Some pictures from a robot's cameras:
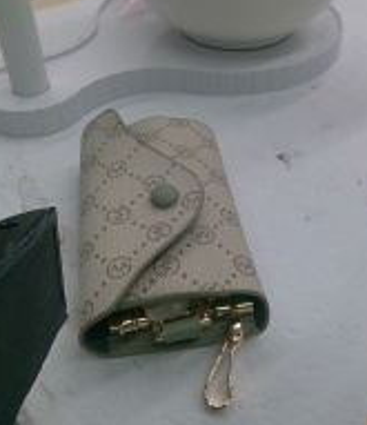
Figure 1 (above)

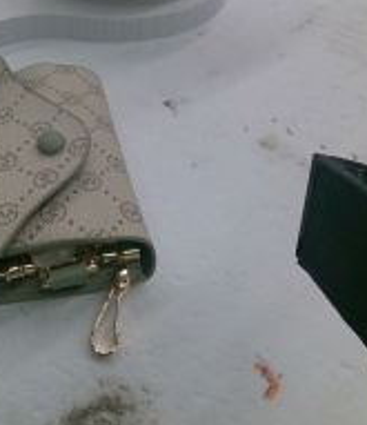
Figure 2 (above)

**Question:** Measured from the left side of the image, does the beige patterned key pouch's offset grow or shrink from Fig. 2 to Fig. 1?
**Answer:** grow

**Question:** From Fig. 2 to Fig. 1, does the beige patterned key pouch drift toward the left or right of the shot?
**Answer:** right

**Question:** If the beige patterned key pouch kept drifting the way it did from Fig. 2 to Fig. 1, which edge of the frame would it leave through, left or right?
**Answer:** right

